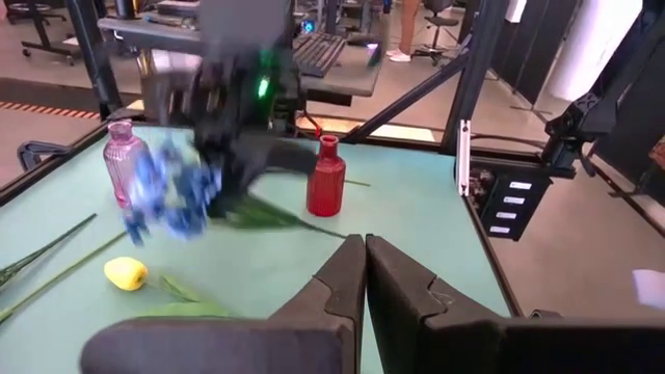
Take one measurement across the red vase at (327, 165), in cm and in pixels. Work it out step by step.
Physical size ~ 13.0 cm
Endpoints: (322, 216), (331, 135)
Size in the image = sqrt((331 - 322)**2 + (216 - 135)**2) = 81 px
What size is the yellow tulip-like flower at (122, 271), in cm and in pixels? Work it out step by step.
Physical size ~ 4.9 cm
Endpoints: (106, 263), (144, 282)
Size in the image = sqrt((144 - 106)**2 + (282 - 263)**2) = 42 px
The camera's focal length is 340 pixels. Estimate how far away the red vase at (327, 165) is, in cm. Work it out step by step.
Distance = focal length * physical size / size in the image = 340 * 13.0 / 81 = 54.6 cm
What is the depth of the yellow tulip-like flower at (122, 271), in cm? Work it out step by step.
Distance = focal length * physical size / size in the image = 340 * 4.9 / 42 = 39.7 cm
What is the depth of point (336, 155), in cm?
51.1
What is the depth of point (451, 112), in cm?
67.2
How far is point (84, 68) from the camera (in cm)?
331.2
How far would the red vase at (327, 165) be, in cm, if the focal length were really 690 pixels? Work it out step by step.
Distance = focal length * physical size / size in the image = 690 * 13.0 / 81 = 110.7 cm
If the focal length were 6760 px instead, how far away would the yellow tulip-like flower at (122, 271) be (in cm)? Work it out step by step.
Distance = focal length * physical size / size in the image = 6760 * 4.9 / 42 = 788.7 cm
